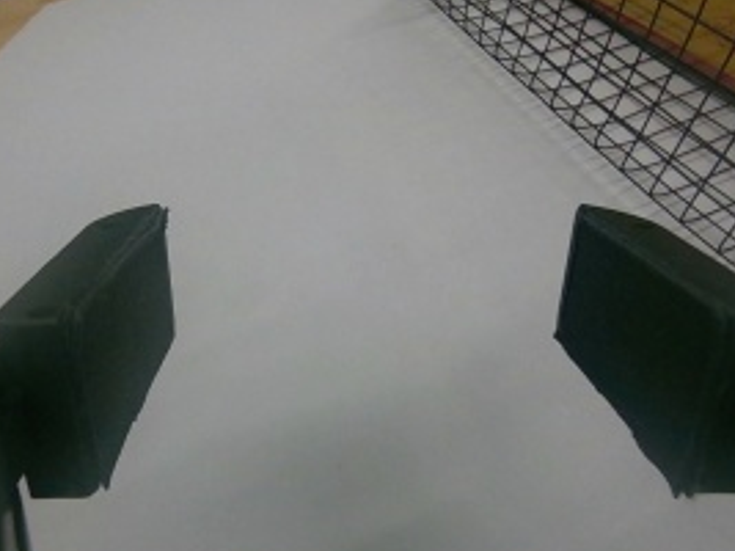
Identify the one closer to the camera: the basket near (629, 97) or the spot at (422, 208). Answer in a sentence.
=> Out of the basket near (629, 97) and the spot at (422, 208), closest to the camera is the spot at (422, 208).
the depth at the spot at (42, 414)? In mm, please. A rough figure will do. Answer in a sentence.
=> The camera sees the spot at (42, 414) at a depth of 70 millimetres.
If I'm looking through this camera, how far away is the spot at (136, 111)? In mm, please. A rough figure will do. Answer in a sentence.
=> From where the picture was taken, the spot at (136, 111) is about 254 millimetres away.
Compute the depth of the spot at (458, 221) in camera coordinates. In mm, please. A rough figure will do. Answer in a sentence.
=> In this image, the depth of the spot at (458, 221) is roughly 201 millimetres.
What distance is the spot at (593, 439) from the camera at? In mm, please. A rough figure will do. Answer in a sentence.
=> The spot at (593, 439) has a depth from the camera of 152 millimetres.
